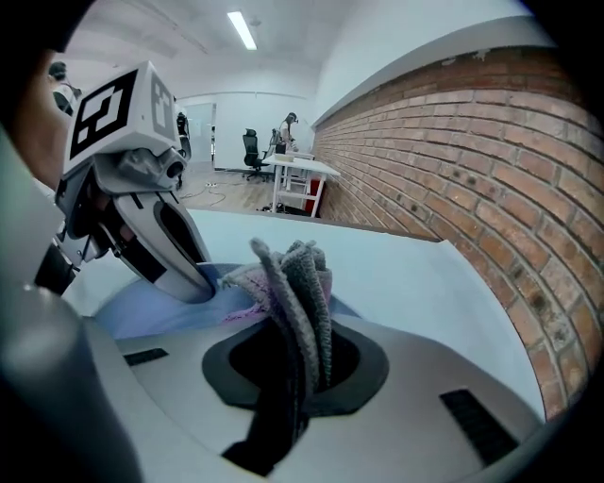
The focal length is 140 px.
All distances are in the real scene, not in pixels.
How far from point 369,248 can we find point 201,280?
24.6cm

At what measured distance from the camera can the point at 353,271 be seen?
0.19 metres

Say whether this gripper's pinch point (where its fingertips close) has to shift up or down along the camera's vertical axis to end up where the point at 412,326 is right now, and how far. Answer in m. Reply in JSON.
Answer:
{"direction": "down", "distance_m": 0.051}

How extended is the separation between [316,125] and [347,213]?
269.0 cm

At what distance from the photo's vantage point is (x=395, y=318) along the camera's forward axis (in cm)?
13.6

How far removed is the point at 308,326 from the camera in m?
0.08

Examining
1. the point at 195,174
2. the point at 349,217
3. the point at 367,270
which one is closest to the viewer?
the point at 367,270

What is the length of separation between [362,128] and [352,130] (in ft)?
0.71

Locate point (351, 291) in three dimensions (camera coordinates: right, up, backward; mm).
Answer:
(61, -64, -161)

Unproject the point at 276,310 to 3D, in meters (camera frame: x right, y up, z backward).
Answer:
(-0.015, -0.044, -0.081)

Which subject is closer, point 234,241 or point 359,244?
point 234,241

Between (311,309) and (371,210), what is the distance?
0.81 m

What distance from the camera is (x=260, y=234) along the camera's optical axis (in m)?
0.22

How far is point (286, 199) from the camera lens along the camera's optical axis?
211.1cm

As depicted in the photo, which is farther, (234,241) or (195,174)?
(195,174)

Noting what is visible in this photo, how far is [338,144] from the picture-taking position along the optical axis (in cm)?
138.8

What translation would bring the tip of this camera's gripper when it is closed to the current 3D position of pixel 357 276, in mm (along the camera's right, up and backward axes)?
(83, 2, -75)

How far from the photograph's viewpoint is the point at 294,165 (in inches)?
37.93

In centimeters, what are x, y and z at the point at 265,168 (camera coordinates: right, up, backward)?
(-87.9, 175.0, -329.8)

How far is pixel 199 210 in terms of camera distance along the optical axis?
243mm

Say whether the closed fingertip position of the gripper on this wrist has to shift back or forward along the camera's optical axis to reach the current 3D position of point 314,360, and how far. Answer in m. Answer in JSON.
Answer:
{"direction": "back", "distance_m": 0.033}

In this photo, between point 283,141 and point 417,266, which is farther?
point 283,141

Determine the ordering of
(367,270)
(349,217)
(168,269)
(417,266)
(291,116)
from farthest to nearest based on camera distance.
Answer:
(291,116), (349,217), (417,266), (367,270), (168,269)

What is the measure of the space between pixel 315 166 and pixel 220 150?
3.34 meters

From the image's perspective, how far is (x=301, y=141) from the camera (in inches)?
120.32

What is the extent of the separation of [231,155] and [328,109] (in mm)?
2769

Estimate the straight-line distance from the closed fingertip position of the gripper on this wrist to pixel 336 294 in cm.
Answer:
6.9
